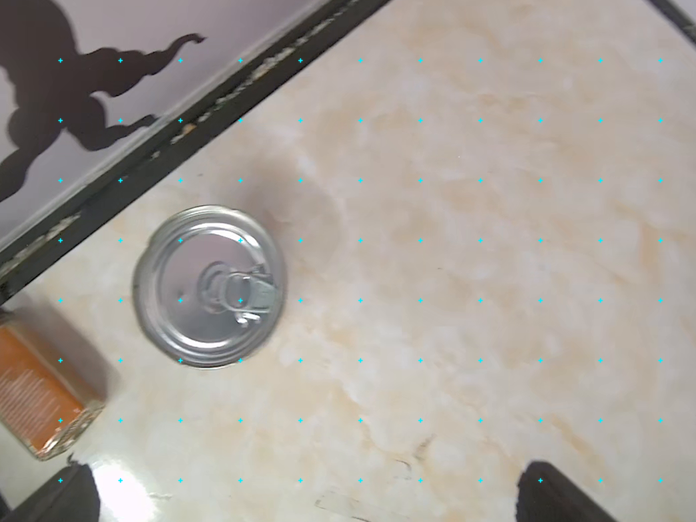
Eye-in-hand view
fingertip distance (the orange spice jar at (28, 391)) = 26.8 cm
